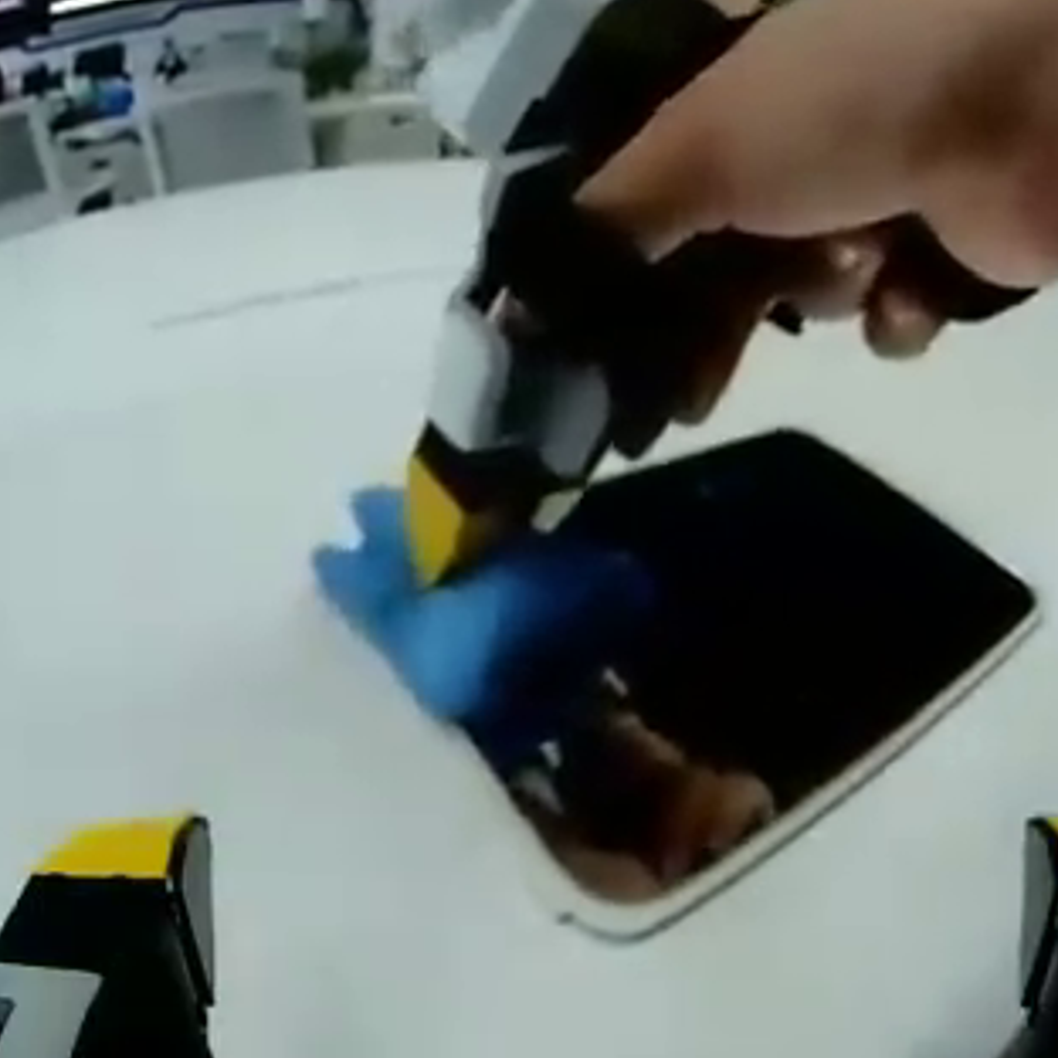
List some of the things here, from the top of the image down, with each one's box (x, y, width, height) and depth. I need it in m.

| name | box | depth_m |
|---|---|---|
| white office chair | [139, 71, 176, 122] | 1.444 |
| black tablet | [566, 431, 472, 505] | 0.243 |

